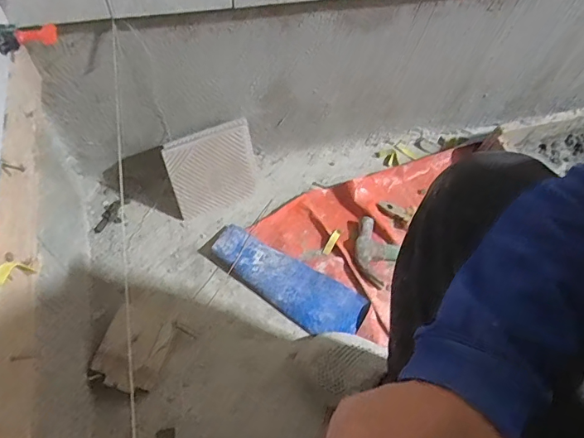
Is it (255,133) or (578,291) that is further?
(255,133)

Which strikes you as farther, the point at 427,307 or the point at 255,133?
the point at 255,133

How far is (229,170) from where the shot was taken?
835mm

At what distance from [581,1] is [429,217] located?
62.1 cm

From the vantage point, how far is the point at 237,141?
2.650ft

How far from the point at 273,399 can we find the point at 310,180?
414 millimetres

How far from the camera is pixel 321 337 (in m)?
0.73

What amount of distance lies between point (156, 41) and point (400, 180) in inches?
20.53

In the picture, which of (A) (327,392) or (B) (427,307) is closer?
(B) (427,307)

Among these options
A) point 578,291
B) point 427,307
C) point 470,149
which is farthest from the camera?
point 470,149

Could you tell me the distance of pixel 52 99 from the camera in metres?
0.67

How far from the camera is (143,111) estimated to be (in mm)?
738

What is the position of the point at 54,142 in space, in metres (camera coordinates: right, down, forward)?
(-0.374, -0.120, 0.717)

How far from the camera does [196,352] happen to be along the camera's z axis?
2.383 ft

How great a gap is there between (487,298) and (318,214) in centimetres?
61.5

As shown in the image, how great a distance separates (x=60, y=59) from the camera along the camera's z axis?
618mm

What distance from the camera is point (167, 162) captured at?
0.77 metres

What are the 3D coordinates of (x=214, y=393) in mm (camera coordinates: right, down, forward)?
(-118, 266, 708)

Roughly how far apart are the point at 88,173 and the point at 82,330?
0.945ft

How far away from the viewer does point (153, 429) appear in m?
0.69

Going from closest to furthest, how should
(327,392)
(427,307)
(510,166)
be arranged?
(510,166) → (427,307) → (327,392)

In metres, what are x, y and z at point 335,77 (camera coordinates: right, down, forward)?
(0.073, -0.242, 0.783)

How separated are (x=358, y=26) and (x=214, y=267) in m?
0.46
